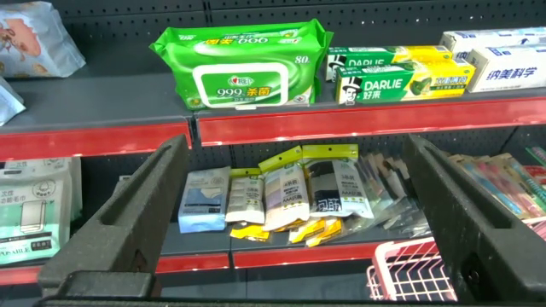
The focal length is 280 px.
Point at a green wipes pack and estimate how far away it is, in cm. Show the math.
Pixel: (245, 66)
Edges: (172, 70), (321, 61)
Apparent span = sqrt((321 - 172)**2 + (70 - 61)**2) = 149 px
Actual span ~ 17.8 cm
Distance from the camera = focal length * actual span / apparent span = 280 * 17.8 / 149 = 33.4 cm
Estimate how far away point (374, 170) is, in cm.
79.7
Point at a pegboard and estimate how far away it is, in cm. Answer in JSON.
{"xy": [479, 141], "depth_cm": 87.8}
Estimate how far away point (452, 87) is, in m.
0.406
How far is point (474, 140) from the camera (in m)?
0.873
